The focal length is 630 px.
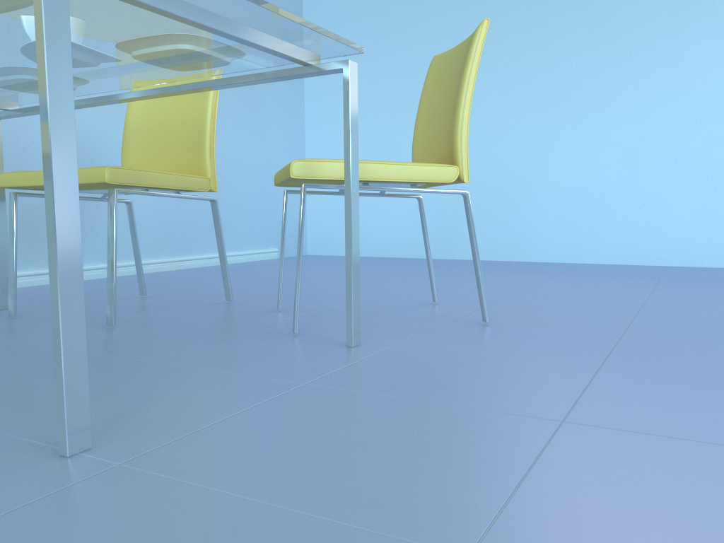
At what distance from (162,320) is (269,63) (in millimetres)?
694

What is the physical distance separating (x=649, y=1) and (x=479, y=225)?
1326 millimetres

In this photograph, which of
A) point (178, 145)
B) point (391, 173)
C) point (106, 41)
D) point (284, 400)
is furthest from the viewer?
point (178, 145)

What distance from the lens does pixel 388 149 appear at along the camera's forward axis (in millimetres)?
3702

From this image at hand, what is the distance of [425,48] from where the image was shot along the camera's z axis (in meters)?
3.52

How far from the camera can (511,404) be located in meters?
0.86

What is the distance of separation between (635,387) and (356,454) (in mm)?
483

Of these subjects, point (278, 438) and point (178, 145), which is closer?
point (278, 438)

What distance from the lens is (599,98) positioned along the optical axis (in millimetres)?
3061

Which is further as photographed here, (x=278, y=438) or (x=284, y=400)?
(x=284, y=400)

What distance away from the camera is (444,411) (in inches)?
32.7

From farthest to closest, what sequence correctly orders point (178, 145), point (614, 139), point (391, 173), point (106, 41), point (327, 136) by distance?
point (327, 136) → point (614, 139) → point (178, 145) → point (391, 173) → point (106, 41)

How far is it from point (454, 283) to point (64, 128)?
1.82 meters

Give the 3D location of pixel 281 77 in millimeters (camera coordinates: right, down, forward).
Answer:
(-163, -391, 1264)

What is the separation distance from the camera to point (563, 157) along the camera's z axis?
3.18 metres

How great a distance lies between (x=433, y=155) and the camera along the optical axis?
162cm

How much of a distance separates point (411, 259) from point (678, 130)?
4.83 ft

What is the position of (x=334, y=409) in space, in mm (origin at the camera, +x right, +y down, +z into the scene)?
(-37, 186, 848)

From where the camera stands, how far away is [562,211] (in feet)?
10.5

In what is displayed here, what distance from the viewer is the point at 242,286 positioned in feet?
7.58

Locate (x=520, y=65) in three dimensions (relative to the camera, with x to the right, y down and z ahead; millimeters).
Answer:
(820, -1069, 3252)

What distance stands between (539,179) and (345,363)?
2426mm

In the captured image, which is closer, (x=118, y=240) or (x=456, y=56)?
(x=456, y=56)
